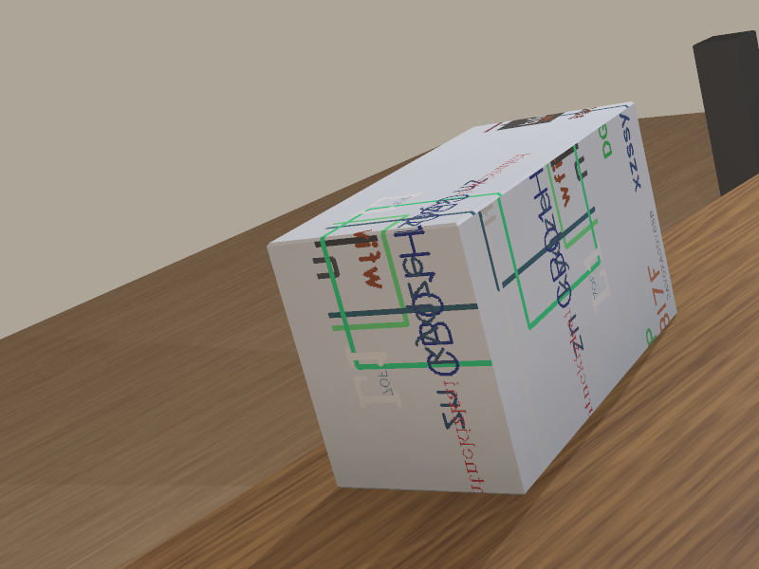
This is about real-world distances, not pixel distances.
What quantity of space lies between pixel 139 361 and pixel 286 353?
0.616 meters

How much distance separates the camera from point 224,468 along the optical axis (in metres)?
2.907

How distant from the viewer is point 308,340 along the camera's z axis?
0.337 metres

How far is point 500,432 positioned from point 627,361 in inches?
3.20

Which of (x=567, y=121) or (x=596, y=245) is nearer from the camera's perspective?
(x=596, y=245)

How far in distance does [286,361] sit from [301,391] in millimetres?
299

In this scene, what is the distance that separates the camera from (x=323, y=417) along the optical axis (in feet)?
1.133

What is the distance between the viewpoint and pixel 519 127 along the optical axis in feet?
1.330

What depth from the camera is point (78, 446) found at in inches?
131.67

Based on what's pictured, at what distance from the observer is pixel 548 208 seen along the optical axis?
34.0 cm

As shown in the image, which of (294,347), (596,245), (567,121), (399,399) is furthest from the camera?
(294,347)

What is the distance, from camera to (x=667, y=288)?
41.1 centimetres

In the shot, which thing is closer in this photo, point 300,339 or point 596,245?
point 300,339

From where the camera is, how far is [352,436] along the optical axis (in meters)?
0.342

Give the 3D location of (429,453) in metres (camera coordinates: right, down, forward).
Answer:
(0.014, 0.047, 0.329)

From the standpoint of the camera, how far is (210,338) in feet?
13.282

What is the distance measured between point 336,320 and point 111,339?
416.8cm

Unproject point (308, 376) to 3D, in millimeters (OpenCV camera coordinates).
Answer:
(-20, 26, 342)

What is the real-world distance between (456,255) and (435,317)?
0.019 m

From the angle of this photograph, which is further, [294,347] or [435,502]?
[294,347]

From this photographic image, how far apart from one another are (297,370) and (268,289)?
3.395 ft

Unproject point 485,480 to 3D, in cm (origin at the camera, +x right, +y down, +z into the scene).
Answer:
(2.9, 5.3, 32.3)

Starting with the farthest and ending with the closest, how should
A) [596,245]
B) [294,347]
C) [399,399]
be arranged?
[294,347]
[596,245]
[399,399]
